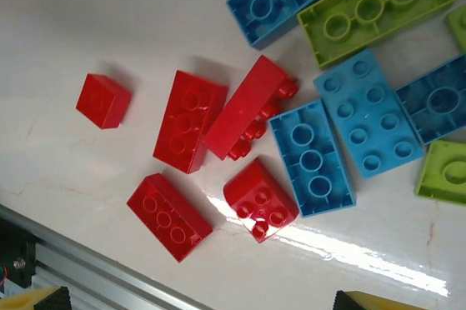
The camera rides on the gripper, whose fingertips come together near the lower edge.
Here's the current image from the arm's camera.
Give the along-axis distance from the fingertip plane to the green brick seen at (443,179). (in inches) 3in
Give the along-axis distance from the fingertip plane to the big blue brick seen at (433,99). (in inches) 4in
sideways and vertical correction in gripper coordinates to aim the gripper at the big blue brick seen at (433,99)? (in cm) 11cm right, then 4cm up
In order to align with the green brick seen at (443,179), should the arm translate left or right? Right
